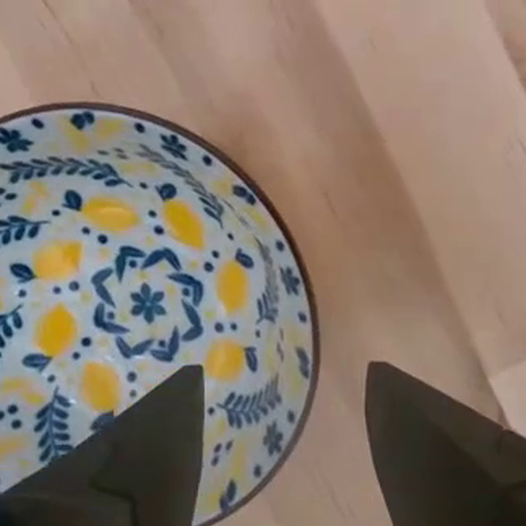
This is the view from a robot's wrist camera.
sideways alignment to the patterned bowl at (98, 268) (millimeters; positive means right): -59
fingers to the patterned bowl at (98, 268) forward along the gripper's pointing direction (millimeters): 77
